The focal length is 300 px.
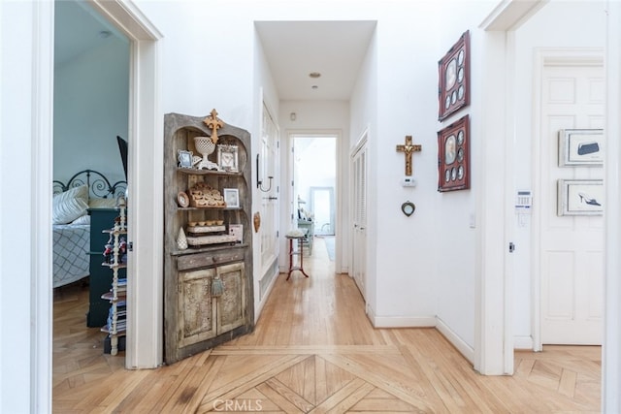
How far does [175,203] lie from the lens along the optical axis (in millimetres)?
2293

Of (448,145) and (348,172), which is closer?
(448,145)

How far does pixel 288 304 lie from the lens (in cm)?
354

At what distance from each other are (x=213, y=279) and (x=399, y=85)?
2.47 meters

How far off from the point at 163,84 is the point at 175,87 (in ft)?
0.61

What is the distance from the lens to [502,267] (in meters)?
2.05

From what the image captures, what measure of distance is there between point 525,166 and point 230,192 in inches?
97.8

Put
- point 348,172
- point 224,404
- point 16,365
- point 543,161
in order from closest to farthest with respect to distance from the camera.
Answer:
point 16,365, point 224,404, point 543,161, point 348,172

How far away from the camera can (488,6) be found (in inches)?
80.0

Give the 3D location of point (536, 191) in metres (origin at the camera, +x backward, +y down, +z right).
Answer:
(-2.38, -0.12, 1.81)

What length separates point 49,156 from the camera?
1.23 meters

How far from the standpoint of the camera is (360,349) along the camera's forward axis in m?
2.45

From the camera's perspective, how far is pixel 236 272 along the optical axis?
8.49ft

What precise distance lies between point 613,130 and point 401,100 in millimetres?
1943

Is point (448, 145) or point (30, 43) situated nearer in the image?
point (30, 43)

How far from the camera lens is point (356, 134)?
14.1 feet

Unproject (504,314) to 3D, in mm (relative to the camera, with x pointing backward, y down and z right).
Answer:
(-2059, 748, 1344)

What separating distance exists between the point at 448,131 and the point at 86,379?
3343mm

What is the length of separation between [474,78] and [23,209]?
276 cm

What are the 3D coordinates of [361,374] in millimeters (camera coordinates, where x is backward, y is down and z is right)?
(-2068, 1171, 355)

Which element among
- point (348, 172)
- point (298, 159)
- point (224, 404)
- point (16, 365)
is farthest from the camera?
point (298, 159)

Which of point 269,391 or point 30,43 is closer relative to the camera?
point 30,43

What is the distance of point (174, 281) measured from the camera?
2211mm
